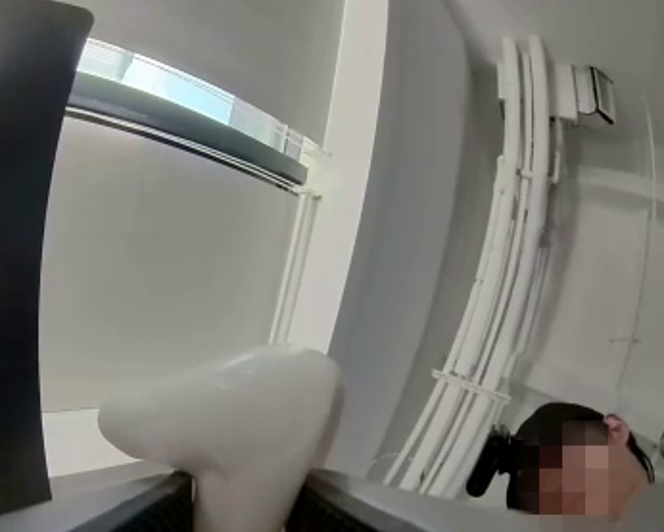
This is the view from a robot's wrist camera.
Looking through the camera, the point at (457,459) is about 1462mm away.
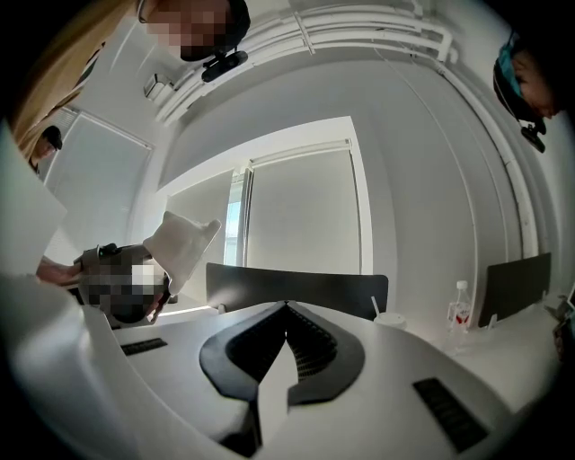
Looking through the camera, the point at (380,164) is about 469mm away.
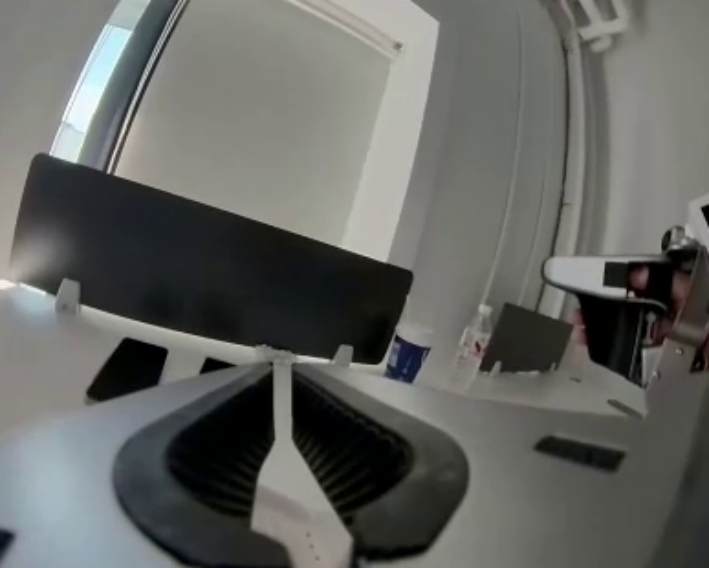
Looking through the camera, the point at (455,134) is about 770mm away.
